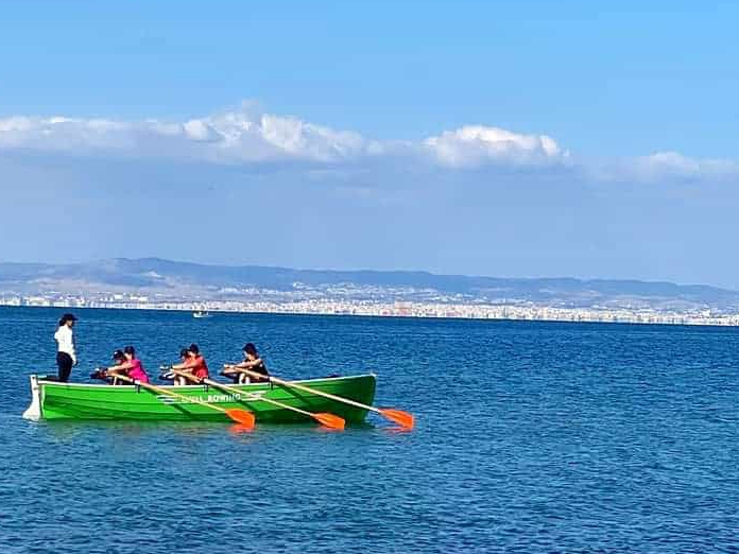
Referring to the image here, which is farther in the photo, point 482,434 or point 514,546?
point 482,434

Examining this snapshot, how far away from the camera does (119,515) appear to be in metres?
30.5

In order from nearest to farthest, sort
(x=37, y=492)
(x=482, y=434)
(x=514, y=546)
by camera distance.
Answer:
1. (x=514, y=546)
2. (x=37, y=492)
3. (x=482, y=434)

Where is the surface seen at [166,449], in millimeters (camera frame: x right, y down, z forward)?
(-6060, 5145, 42408)

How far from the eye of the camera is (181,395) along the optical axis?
4820cm

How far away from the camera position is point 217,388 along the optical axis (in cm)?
4863

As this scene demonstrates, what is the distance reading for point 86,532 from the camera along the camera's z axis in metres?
28.3

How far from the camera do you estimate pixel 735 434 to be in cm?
5535

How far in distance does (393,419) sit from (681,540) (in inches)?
917

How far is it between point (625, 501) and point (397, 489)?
5642mm

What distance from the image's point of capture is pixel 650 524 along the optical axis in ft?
104

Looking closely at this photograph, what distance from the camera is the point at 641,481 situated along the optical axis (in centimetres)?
3956

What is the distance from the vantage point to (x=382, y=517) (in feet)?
103

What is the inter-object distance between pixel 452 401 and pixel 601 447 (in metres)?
19.4

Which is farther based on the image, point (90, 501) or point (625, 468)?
point (625, 468)

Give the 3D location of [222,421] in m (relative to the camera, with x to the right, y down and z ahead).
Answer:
(-5.07, 5.00, 49.15)

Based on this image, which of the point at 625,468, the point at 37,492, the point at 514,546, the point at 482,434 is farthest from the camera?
the point at 482,434

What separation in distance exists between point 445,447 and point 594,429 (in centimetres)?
1123

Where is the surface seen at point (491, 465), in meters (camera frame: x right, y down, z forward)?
(3.54, 5.49, 41.63)

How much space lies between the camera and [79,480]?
35.5 metres

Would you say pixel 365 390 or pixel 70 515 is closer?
pixel 70 515

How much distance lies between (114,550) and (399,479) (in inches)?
497

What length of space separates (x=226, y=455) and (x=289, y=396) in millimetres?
8499
